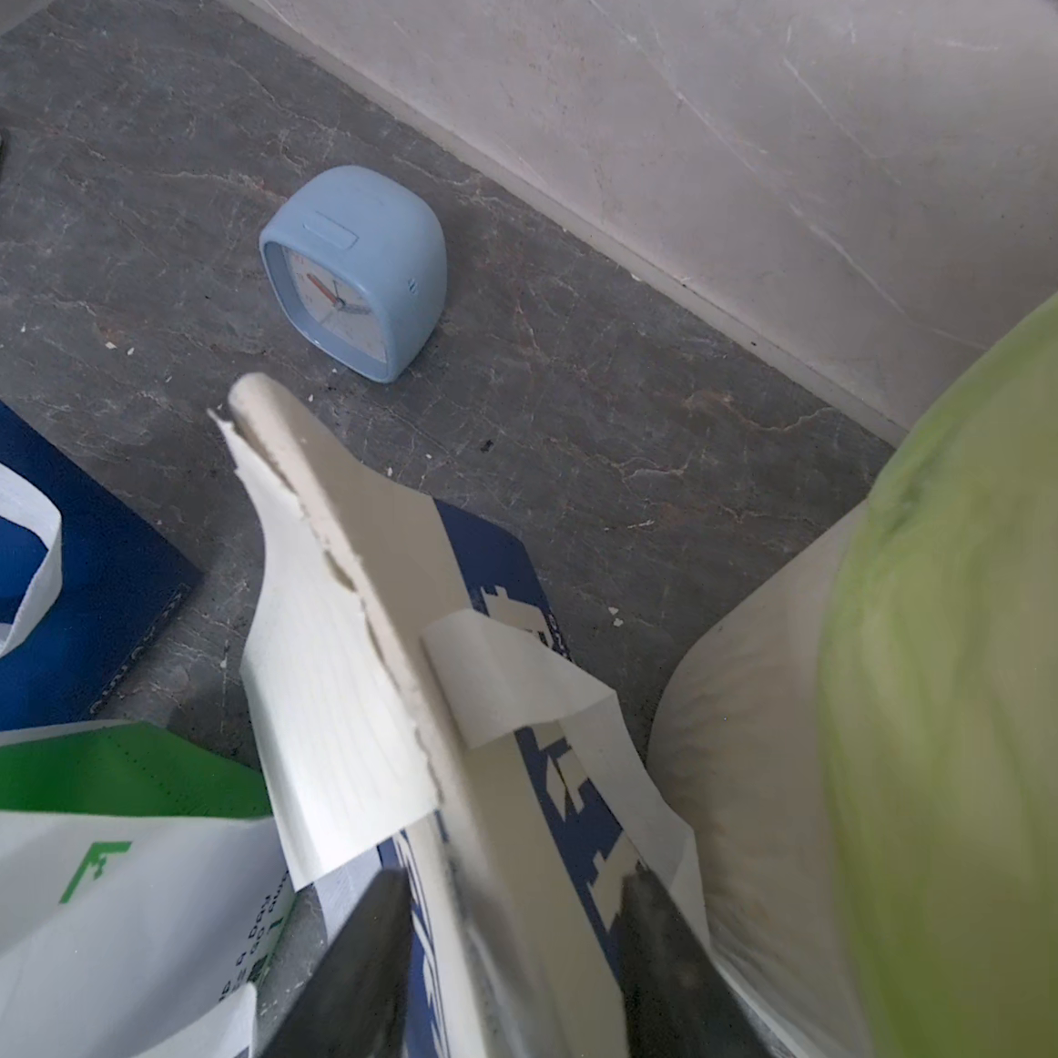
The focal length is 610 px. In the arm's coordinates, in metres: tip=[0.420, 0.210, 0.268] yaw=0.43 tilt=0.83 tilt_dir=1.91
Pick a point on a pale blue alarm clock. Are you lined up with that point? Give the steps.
Pale blue alarm clock: at (356, 269)
Where the gripper would land if it went straight down: (526, 896)
Error right in the picture ≈ -0.076 m
Error up in the picture ≈ 0.256 m
Picture right, in the arm's axes = (cos(yaw), sin(yaw)) = (cos(0.43), sin(0.43)) = (0.909, 0.417)
Picture up, in the arm's axes = (-sin(yaw), cos(yaw)) = (-0.417, 0.909)
Move = error right * picture right + error up * picture up = -0.076 * (0.909, 0.417) + 0.256 * (-0.417, 0.909) = (-0.176, 0.201) m
Target = tip + move = (0.420, 0.210) + (-0.176, 0.201) = (0.244, 0.411) m
Distance to move = sqrt((-0.176)^2 + 0.201^2) = 0.267 m
Lined up (within 0.02 m)? 0.267 >= 0.02, so no
